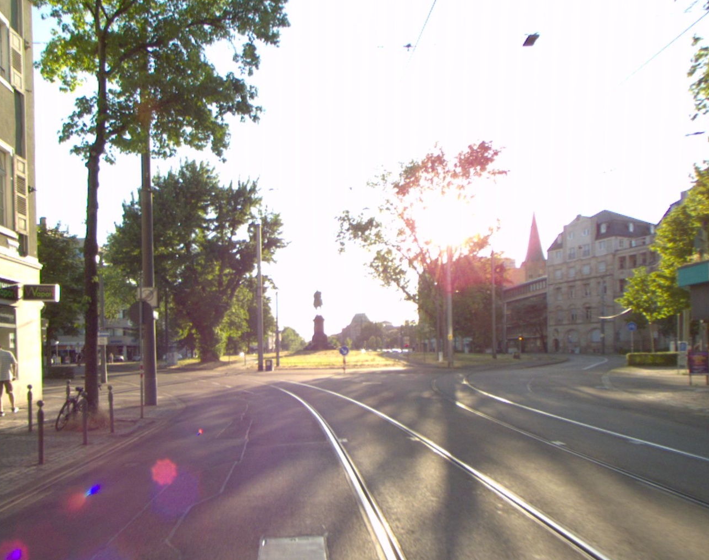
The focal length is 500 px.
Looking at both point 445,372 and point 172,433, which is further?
point 445,372

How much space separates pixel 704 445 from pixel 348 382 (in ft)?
61.7

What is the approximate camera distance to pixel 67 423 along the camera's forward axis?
937 cm

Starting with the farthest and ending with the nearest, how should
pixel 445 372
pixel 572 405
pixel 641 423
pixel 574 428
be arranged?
pixel 445 372 → pixel 572 405 → pixel 641 423 → pixel 574 428

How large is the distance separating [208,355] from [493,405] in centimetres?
3833

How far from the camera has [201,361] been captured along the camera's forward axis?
4779 centimetres

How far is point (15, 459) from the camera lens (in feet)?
23.6

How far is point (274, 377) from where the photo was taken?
28.7 m

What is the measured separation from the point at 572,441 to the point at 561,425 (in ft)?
7.50

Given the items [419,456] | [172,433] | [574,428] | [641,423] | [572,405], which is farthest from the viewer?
[572,405]

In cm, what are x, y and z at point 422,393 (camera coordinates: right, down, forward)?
(269, 474, 2079)

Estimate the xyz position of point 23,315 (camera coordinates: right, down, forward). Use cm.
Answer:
(-1018, 102, 1407)

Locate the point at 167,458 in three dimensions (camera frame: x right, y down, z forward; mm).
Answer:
(-3078, 2901, 7525)

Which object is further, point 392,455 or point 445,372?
point 445,372

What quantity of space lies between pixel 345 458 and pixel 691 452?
6.04 m

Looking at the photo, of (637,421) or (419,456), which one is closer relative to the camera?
(419,456)

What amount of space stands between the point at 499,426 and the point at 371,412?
3.56 m

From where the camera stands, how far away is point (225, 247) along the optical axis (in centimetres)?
4589

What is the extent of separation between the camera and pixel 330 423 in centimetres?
1167

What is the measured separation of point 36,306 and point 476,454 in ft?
46.0

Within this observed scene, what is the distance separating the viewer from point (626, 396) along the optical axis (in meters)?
20.8

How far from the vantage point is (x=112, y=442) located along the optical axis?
28.9 feet

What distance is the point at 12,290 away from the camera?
13.6 metres
